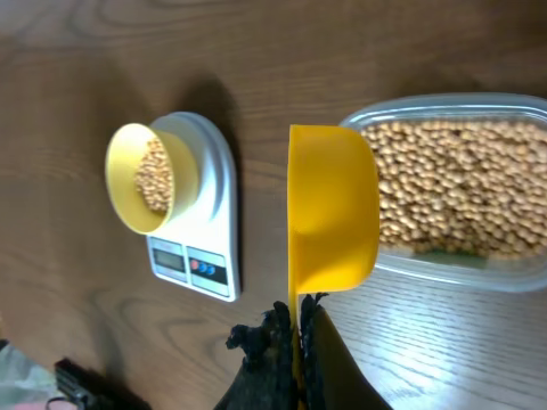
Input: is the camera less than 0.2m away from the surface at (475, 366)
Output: No.
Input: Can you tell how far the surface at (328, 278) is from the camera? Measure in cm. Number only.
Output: 9.2
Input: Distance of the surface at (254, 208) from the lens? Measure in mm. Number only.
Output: 418
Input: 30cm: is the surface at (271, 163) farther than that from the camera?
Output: Yes.
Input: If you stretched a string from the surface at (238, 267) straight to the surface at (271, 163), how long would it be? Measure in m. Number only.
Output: 0.135
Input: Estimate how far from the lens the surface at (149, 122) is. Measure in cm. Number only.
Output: 50.6
